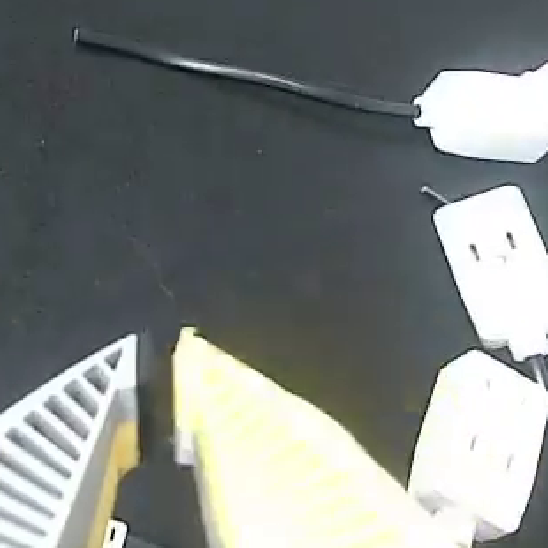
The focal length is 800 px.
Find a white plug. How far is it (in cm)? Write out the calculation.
Location: (492, 241)
Edge pixels: (476, 197), (534, 357)
Span in the image = √((534 − 476)² + (357 − 197)²) = 170 px
Real span ≈ 5.5 cm
Depth = focal length × real span / span in the image = 800 × 5.5 / 170 = 25.9 cm
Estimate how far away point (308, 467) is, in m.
0.092
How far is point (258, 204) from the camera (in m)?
0.278
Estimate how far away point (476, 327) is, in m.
0.259
